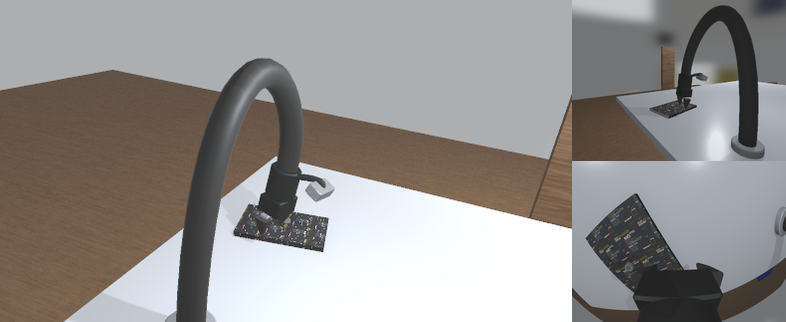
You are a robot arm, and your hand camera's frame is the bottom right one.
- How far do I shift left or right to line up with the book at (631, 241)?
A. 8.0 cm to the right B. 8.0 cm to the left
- B
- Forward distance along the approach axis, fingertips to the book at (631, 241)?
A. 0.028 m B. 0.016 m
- B
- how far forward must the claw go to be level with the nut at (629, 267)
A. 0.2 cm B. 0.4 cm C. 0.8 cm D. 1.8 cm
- D
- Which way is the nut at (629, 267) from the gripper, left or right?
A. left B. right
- A
